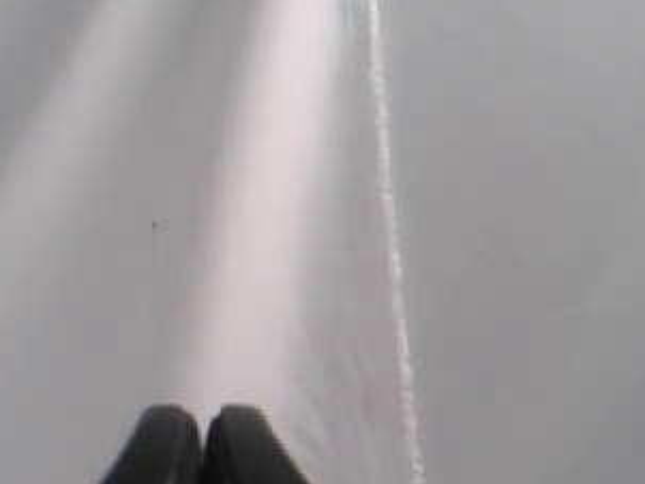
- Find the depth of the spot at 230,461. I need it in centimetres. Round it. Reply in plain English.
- 10 centimeters or so.
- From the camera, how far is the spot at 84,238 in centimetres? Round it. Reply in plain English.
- Roughly 66 centimeters from the viewpoint.
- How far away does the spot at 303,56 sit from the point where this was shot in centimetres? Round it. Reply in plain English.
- I'd say 64 centimeters.
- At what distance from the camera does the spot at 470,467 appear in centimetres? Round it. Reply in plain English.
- 65 centimeters, roughly.
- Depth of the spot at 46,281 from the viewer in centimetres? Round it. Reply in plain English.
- 66 centimeters, roughly.
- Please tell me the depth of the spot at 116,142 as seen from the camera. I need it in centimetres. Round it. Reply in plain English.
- About 65 centimeters.
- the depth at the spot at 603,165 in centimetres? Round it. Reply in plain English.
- Roughly 63 centimeters from the viewpoint.
